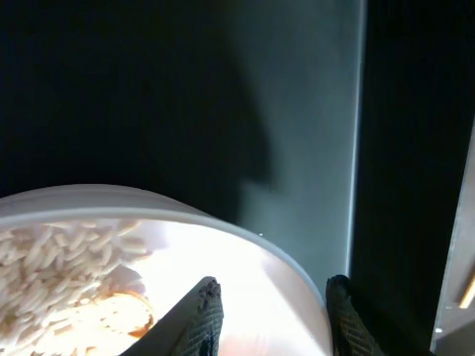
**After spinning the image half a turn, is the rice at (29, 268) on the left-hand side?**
no

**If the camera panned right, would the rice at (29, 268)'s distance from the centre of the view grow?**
yes

